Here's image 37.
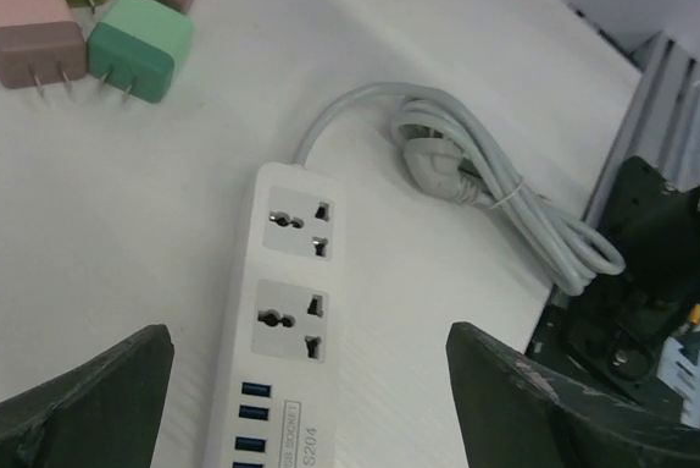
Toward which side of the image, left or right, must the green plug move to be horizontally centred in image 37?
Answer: Right
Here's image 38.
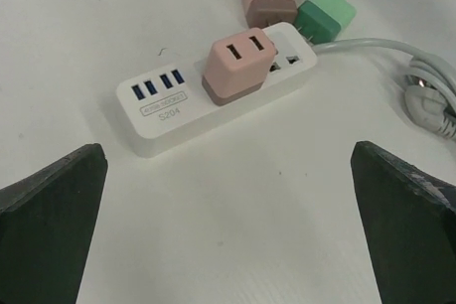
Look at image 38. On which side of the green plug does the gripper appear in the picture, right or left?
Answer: Left
